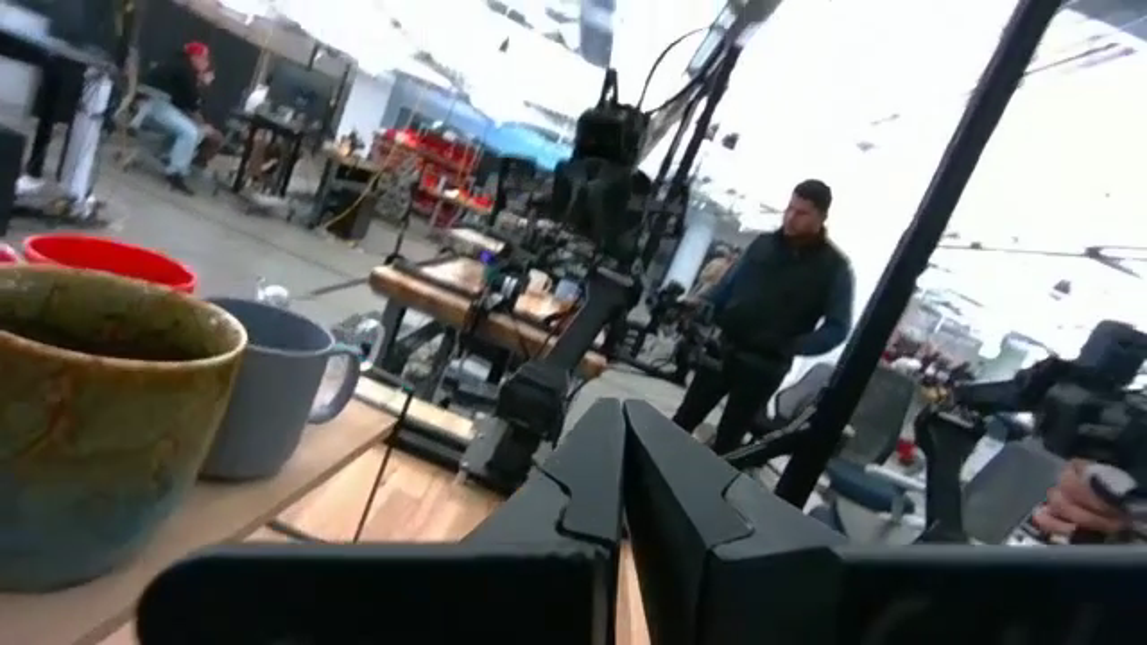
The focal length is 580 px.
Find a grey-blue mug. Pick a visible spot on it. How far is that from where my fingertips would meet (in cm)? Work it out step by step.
Where the fingertips would meet: pixel (631, 428), depth: about 11.0 cm
Grey-blue mug: pixel (284, 369), depth: about 33.2 cm
Ahead = object depth - fingertip depth = 33.2 - 11.0 = 22.2 cm
Right of the fingertips: about -17.9 cm
Down from the fingertips: about 0.5 cm
Total distance = sqrt(ahead^2 + right^2 + down^2) = sqrt(22.2^2 + (-17.9)^2 + 0.5^2) = 28.5 cm
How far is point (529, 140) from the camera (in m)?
5.021
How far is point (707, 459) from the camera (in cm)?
7.9
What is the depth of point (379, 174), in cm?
521.3
